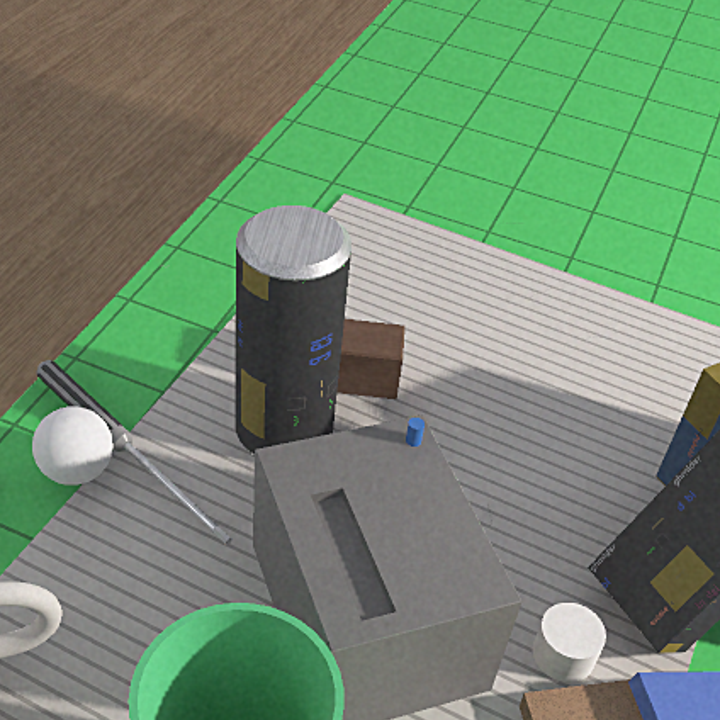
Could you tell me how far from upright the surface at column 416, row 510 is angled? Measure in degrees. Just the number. 90
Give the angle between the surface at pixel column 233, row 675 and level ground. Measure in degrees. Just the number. 83
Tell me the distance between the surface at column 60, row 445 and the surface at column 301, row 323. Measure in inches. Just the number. 5.3
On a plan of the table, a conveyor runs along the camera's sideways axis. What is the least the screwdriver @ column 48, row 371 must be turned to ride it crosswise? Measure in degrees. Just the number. 50
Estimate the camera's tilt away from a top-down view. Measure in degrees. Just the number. 46
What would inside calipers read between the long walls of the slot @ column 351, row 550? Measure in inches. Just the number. 0.6
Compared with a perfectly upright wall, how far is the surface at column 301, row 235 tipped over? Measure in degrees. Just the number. 90
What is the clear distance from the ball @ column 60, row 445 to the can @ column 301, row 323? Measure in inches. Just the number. 2.6
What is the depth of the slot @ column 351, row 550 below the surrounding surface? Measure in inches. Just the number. 0.2
